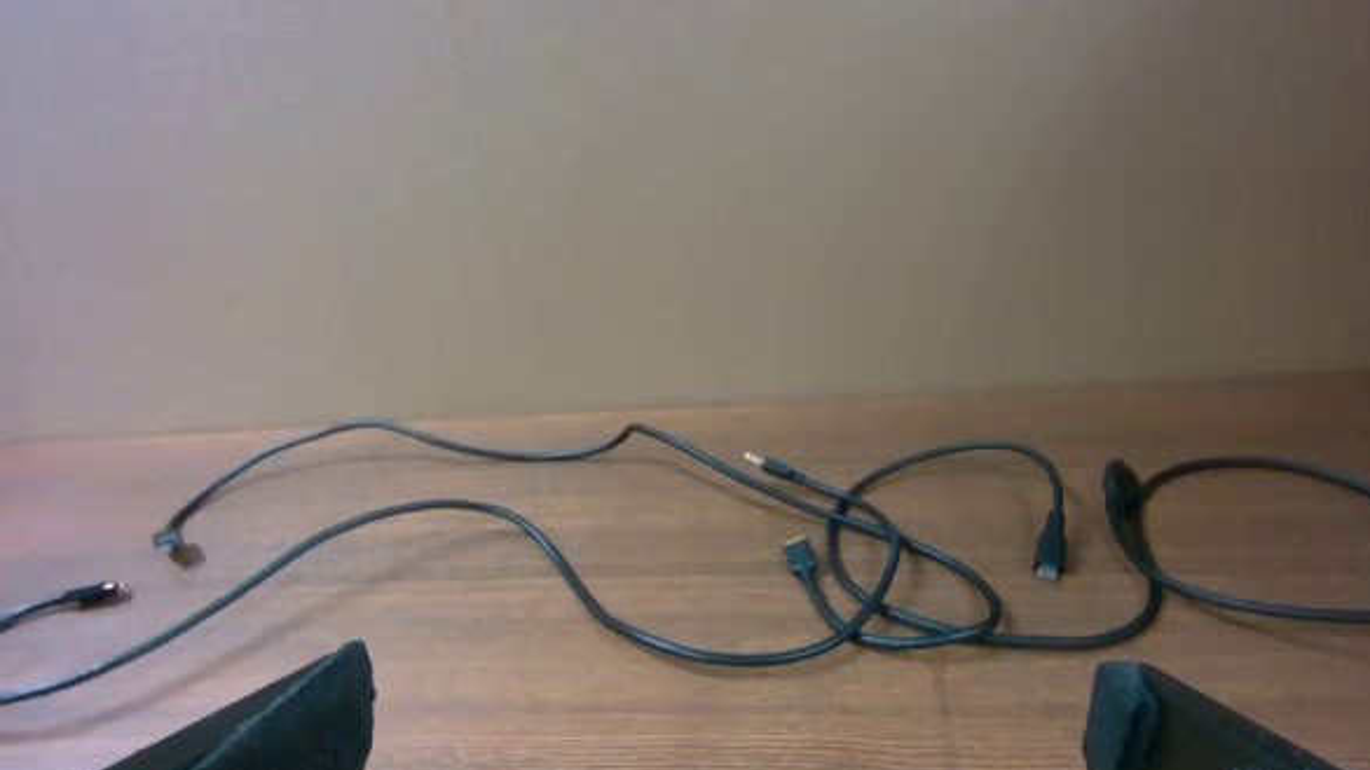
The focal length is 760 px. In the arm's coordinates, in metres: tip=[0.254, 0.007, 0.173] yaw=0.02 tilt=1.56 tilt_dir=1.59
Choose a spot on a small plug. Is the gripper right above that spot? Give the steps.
Small plug: at (1055, 534)
Where the gripper would land: below the picture
Gap right in the picture ≈ 0.157 m
Gap up in the picture ≈ 0.278 m
Picture right, in the arm's axes = (cos(yaw), sin(yaw)) = (cos(0.02), sin(0.02)) = (1.000, 0.020)
Picture up, in the arm's axes = (-sin(yaw), cos(yaw)) = (-0.020, 1.000)
Move = gap right · picture right + gap up · picture up = 0.157 · (1.000, 0.020) + 0.278 · (-0.020, 1.000) = (0.151, 0.281) m
Goal = tip + move = (0.254, 0.007) + (0.151, 0.281) = (0.405, 0.288) m
Distance to move = √(0.151² + 0.281²) = 0.319 m
Lined up (within 0.02 m)? 0.319 ≥ 0.02, so no
